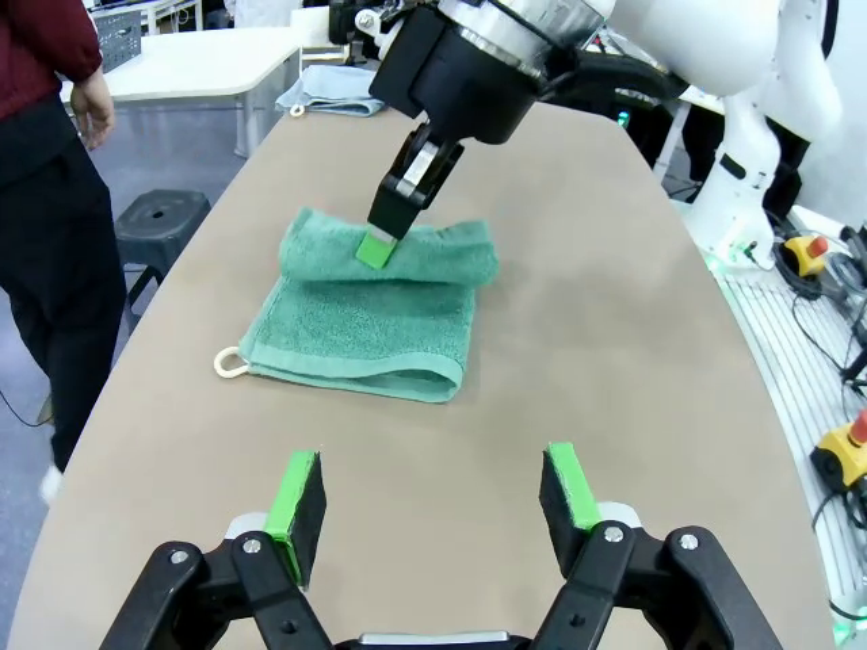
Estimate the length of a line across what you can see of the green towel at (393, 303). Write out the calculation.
True span ≈ 17.7 cm
Opposite edges: (276, 286), (473, 315)
Span in the image = √((473 − 276)² + (315 − 286)²) = 199 px
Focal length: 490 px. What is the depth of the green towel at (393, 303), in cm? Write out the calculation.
Depth = focal length × true span / span in the image = 490 × 17.7 / 199 = 43.6 cm
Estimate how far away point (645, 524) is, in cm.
30.8
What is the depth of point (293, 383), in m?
0.361
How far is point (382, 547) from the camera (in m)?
0.284
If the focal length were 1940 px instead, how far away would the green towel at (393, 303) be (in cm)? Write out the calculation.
Depth = focal length × true span / span in the image = 1940 × 17.7 / 199 = 172.6 cm
